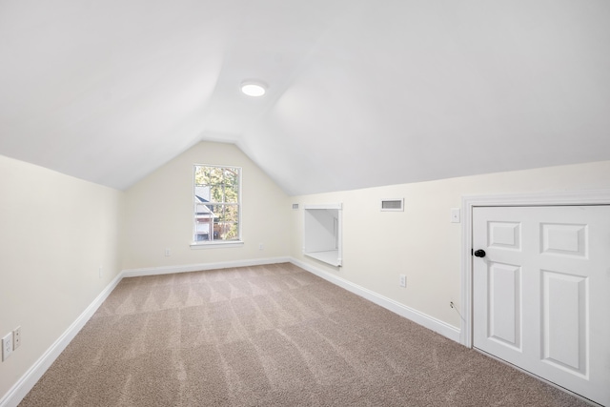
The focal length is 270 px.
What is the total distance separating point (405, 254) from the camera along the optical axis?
2.83m

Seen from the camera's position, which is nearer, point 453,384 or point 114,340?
point 453,384

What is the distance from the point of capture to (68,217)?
2.29 metres

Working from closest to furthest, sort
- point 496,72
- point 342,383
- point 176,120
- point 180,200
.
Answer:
1. point 496,72
2. point 342,383
3. point 176,120
4. point 180,200

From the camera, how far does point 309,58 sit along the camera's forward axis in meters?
2.10

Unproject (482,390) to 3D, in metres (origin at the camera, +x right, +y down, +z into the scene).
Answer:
(1.13, 1.19, 1.70)

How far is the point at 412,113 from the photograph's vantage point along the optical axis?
80.9 inches

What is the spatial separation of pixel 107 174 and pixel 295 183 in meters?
2.73

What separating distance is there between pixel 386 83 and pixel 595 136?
122cm

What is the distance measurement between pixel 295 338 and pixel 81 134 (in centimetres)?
225

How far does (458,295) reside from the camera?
2309 mm

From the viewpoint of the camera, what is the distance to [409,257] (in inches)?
110

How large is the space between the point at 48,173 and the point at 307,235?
3672mm

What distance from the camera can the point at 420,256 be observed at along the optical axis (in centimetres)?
265

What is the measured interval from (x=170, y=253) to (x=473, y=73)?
486 cm

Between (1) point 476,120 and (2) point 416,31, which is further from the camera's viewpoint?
(1) point 476,120

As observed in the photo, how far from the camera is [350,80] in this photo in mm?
2109

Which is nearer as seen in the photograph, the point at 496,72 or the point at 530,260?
the point at 496,72

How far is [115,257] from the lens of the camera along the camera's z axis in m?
4.00

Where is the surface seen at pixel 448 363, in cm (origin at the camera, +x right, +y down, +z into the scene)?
(106, 119, 198)

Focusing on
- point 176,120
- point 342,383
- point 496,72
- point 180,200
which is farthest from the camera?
point 180,200

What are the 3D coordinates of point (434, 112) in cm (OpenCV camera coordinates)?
(94, -66, 195)

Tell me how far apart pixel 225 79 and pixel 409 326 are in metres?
2.92
